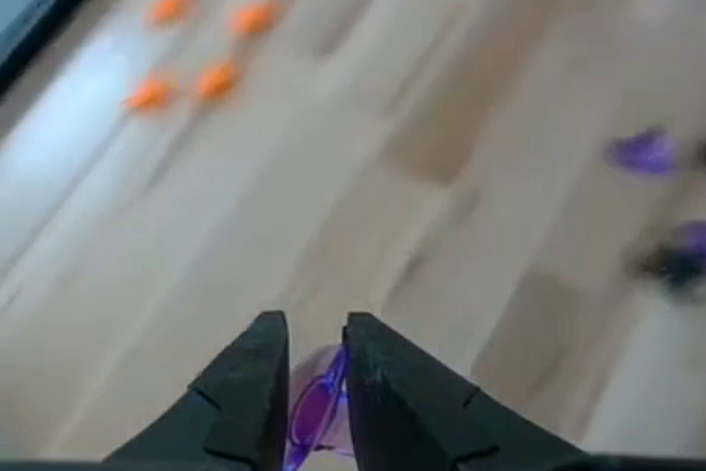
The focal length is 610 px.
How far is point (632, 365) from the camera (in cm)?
22.1
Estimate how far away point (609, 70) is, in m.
0.276
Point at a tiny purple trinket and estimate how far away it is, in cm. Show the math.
Position in the image: (641, 152)
Edge pixels: (617, 164), (675, 146)
Size in the image = √((675 - 617)² + (164 - 146)²) = 61 px
Real size ≈ 2.5 cm
Distance from the camera = focal length × real size / size in the image = 610 × 2.5 / 61 = 25.0 cm
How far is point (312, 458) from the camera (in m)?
0.238
